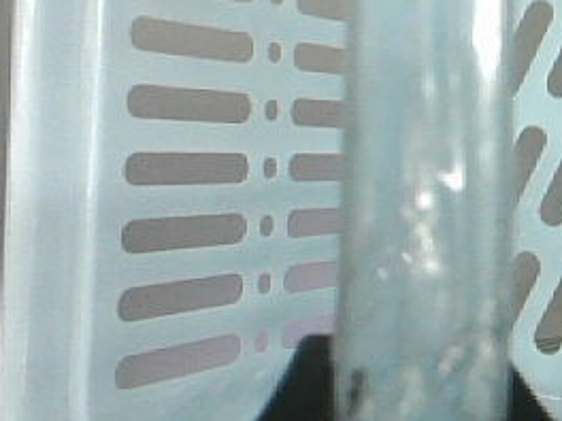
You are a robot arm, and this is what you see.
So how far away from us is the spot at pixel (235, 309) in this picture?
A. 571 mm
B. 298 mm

B. 298 mm

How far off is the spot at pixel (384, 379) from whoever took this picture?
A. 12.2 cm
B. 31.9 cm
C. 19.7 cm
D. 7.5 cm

D. 7.5 cm

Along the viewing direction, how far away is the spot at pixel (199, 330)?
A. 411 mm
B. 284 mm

B. 284 mm

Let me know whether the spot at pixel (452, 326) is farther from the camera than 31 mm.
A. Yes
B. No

A. Yes

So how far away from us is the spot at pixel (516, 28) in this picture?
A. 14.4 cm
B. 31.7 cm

B. 31.7 cm

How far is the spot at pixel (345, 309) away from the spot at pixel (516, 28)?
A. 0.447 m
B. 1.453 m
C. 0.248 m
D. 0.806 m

C. 0.248 m

